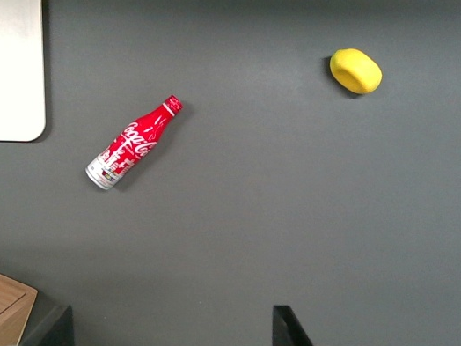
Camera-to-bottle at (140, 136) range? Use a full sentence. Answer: From the lens, the bottle at (140, 136) is about 53.4cm away.
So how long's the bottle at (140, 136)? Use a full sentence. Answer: A ruler laid along the bottle at (140, 136) would read about 18.9cm.
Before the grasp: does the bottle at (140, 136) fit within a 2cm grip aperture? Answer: no
